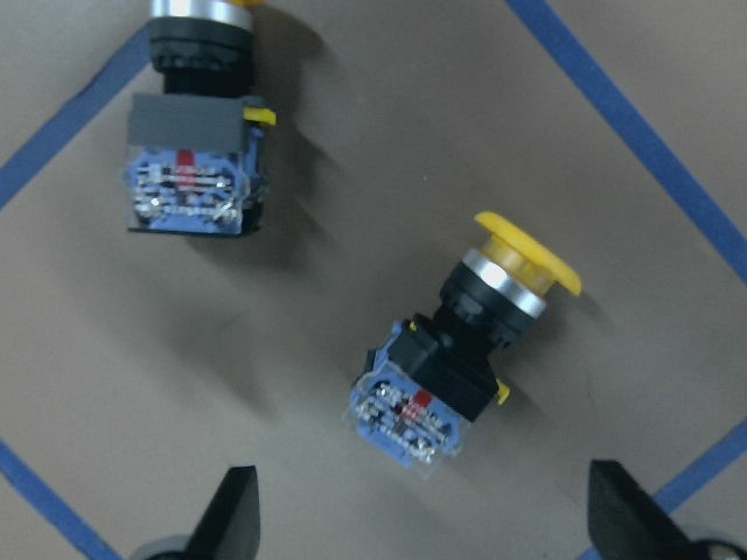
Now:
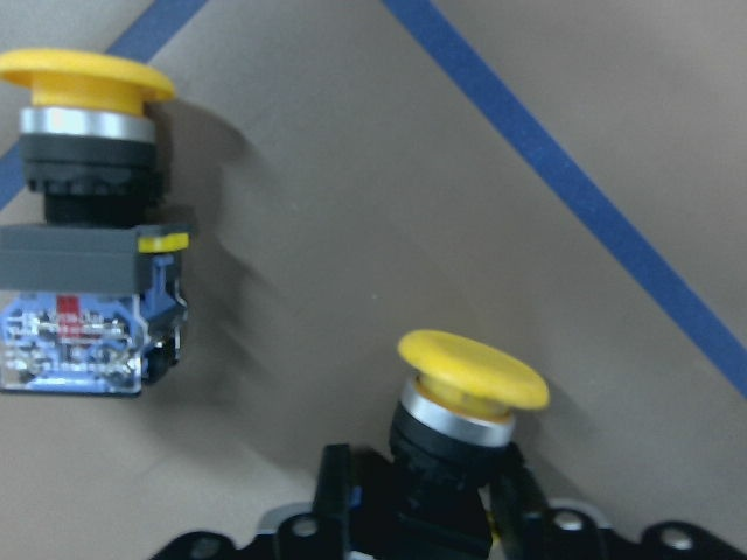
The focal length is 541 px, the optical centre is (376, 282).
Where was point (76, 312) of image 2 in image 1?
[192, 165]
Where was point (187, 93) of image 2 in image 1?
[274, 0]
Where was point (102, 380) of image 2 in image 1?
[209, 224]
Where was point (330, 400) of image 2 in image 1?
[384, 265]
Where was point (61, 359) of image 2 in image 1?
[178, 204]
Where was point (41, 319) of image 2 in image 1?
[164, 170]
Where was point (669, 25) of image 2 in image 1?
out of view
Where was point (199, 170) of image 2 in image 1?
[282, 66]
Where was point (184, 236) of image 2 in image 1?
[273, 115]
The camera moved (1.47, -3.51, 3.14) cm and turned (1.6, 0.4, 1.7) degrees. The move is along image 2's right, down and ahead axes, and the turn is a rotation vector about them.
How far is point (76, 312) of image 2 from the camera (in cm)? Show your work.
Same point in image 1: (192, 165)
Lens distortion: small
With the camera's turn undone = (192, 165) rotated by (-1.6, -0.4, -1.7) degrees = (186, 186)
Disparity in y = 186 − 312 = -126 px
Pixels from centre = 186 − 282 = -96 px
Depth = (focal length × move down − pixels from centre × move ahead) / disparity = (541 × (-3.51) − (-96) × 3.14) / (-126) = (-1898.91 − (-301.44)) / (-126) = -1597.47 / (-126) = 12.7 cm
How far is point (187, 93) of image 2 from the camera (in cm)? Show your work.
Same point in image 1: (274, 0)
Lens distortion: small
With the camera's turn undone = (274, 0) rotated by (-1.6, -0.4, -1.7) degrees = (264, 22)
Disparity in x = 264 − 187 = 77 px
Pixels from centre = 264 − 376 = -112 px
Depth = (focal length × move right − pixels from centre × move ahead) / disparity = (541 × 1.47 − (-112) × 3.14) / 77 = (795.27 − (-351.68)) / 77 = 1146.95 / 77 = 14.9 cm
